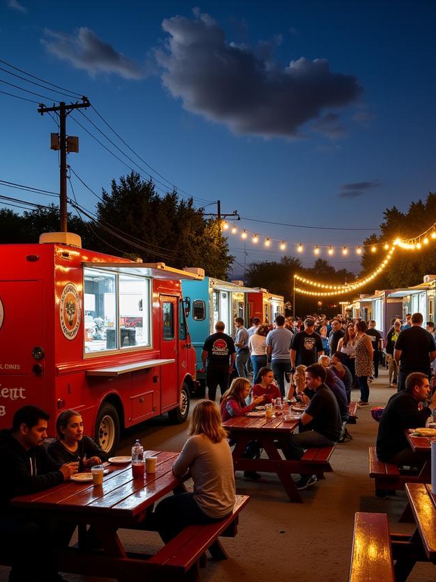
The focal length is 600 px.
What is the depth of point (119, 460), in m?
4.969
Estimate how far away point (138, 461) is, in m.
4.633
